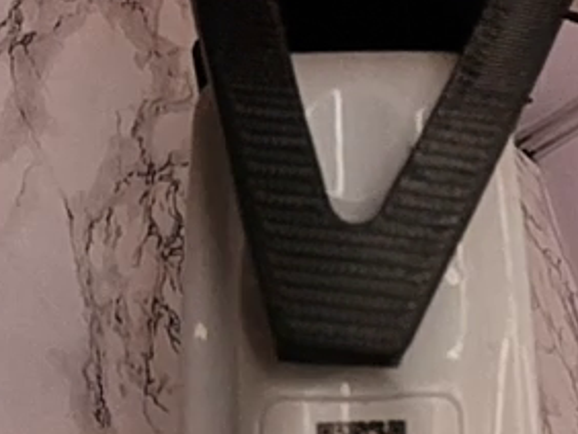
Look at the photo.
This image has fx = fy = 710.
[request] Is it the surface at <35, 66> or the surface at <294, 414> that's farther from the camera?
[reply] the surface at <35, 66>
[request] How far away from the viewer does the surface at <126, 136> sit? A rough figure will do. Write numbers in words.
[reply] thirty-four centimetres
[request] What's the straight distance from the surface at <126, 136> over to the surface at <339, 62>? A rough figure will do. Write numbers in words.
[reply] twenty-six centimetres
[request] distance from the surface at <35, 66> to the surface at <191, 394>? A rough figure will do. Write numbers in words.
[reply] twenty-eight centimetres
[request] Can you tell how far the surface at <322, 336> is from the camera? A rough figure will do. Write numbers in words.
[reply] eight centimetres
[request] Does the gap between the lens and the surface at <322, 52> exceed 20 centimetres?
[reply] no
